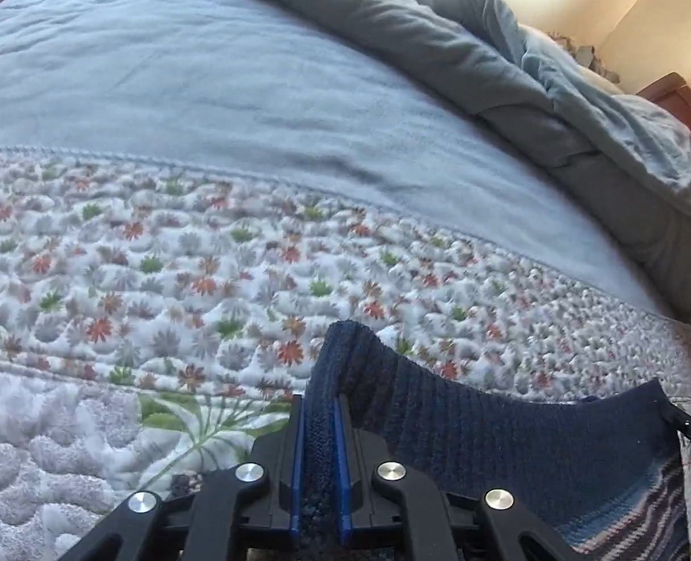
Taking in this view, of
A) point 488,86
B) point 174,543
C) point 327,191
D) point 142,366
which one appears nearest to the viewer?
point 174,543

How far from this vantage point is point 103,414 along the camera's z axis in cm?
11.8

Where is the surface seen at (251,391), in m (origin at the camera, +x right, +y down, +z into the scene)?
(-0.044, 0.053, 0.156)

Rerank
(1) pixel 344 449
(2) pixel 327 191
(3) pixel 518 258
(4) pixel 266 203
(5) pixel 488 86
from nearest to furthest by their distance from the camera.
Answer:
(1) pixel 344 449 < (4) pixel 266 203 < (2) pixel 327 191 < (3) pixel 518 258 < (5) pixel 488 86

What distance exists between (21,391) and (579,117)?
69.5 cm

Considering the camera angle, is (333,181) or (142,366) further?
(333,181)

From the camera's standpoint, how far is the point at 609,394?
0.881 ft

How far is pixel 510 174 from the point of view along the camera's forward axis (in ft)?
1.400

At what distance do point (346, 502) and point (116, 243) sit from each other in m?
0.182

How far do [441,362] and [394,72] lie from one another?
0.456 meters

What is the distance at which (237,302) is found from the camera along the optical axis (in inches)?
7.12

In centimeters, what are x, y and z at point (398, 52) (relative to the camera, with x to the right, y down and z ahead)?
(9.1, -36.5, 46.7)

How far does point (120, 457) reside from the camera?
11.1cm

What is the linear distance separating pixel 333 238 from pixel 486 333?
130 mm

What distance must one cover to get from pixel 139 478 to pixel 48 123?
28.5cm

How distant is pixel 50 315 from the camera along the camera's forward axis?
128 mm

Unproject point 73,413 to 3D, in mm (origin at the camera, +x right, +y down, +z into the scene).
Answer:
(-119, 56, 110)

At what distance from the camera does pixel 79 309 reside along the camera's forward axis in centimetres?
13.8

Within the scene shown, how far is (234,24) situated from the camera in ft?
1.289

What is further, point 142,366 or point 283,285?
point 283,285

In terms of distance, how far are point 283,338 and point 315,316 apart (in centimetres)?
2.4

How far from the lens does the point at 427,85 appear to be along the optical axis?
485 millimetres

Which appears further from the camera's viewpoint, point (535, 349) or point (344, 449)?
point (535, 349)
